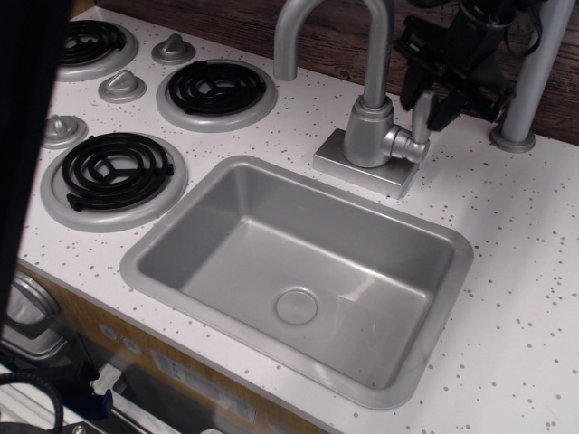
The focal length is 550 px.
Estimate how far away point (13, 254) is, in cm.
15.9
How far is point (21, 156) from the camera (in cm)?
14.5
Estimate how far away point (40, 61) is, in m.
0.135
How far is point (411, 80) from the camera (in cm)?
44.2
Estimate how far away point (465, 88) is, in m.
0.419
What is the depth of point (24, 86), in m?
0.136
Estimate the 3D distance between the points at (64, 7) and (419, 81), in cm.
34.9
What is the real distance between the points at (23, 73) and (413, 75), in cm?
35.3
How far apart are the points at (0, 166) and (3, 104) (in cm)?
1.7
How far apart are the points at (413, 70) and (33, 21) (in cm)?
35.1
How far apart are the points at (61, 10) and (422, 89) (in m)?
0.374
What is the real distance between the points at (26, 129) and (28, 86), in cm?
1.2
